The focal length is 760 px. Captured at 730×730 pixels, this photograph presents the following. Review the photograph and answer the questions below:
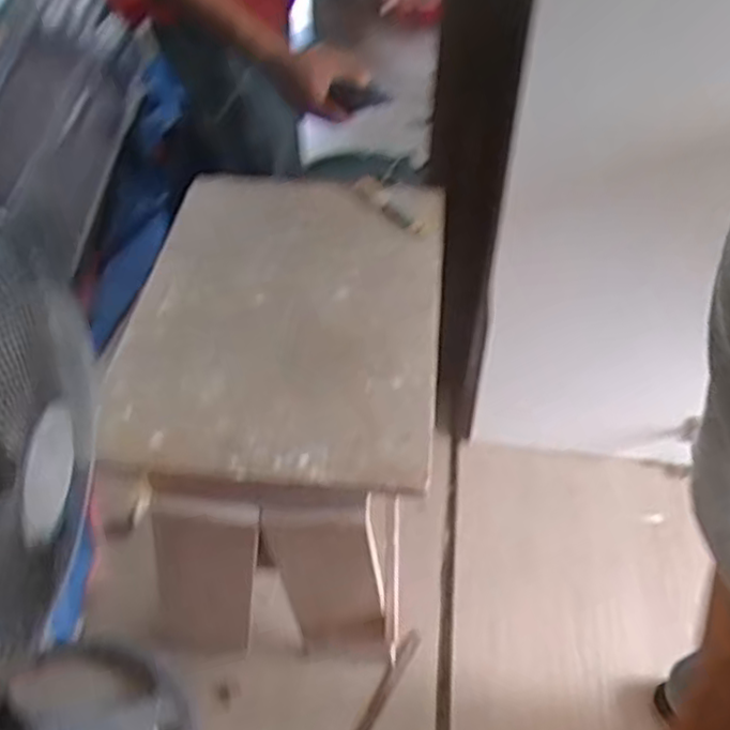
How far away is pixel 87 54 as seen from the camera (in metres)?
2.027

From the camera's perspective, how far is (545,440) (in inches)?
59.62

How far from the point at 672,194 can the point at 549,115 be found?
0.292 meters

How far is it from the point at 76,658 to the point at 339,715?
42.7 centimetres

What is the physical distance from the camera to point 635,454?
59.86 inches

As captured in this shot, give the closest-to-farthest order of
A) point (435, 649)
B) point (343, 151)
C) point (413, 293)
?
point (413, 293) < point (435, 649) < point (343, 151)

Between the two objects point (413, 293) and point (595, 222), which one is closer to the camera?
point (413, 293)

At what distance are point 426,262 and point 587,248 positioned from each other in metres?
0.366

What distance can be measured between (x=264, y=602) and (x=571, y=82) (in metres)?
0.927

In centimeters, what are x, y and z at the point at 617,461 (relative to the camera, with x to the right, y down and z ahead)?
(50.8, 19.5, 152.5)

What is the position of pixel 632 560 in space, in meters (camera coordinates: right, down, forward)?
(0.479, 0.350, 1.357)

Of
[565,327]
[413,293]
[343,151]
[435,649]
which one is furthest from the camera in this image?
[343,151]

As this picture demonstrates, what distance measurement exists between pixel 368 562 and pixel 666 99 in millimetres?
903

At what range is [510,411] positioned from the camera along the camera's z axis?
4.871 feet

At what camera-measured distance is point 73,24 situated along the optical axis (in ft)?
7.081

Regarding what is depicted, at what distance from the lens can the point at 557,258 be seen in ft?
4.414

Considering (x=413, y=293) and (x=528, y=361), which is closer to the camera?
(x=413, y=293)

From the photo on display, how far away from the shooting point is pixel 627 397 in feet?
4.835

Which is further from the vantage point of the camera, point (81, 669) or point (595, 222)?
point (595, 222)

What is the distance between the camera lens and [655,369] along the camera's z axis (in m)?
1.453

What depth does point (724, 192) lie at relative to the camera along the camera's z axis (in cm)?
135.8

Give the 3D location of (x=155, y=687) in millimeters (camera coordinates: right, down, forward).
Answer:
(-331, 510, 1196)

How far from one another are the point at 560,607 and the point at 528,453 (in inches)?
12.89
